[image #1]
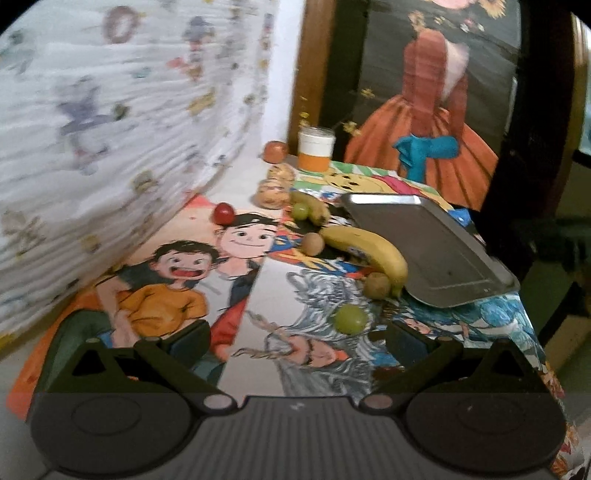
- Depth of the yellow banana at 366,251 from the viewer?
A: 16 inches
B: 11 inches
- B
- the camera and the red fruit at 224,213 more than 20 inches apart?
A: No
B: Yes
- A
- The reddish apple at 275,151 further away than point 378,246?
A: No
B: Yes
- B
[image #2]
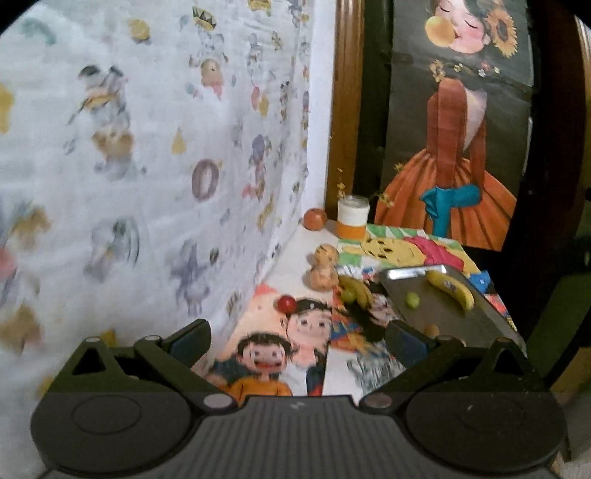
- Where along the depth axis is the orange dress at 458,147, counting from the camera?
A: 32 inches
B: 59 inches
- A
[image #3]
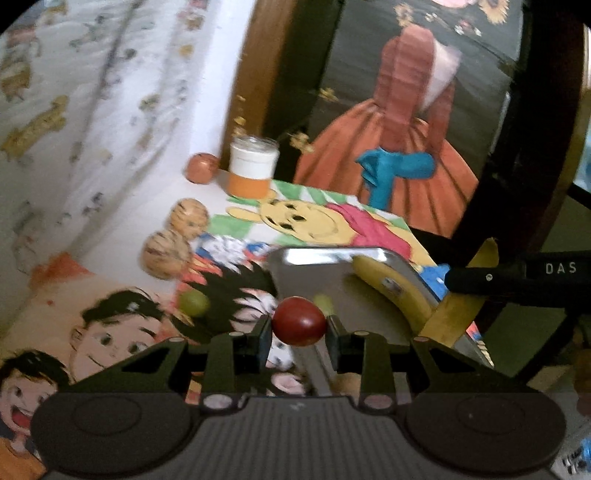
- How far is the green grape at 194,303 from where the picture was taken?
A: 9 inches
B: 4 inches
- A
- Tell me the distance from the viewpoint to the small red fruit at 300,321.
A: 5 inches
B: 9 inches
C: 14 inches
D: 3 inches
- A
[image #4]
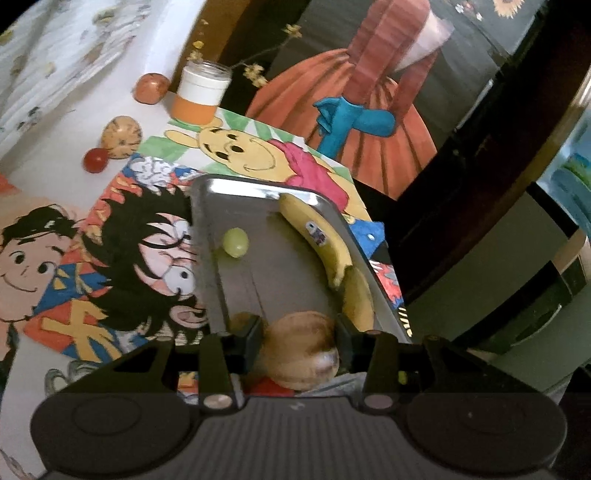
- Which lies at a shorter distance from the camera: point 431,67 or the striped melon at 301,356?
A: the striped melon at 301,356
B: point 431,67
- A
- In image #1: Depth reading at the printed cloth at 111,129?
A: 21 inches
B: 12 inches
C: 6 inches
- C
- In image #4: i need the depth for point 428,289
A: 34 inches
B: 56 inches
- A
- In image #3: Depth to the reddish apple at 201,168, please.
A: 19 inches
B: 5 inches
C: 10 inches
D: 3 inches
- A
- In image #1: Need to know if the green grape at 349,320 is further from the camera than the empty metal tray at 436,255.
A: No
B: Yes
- A
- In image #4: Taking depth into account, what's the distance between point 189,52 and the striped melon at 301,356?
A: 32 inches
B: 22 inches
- B
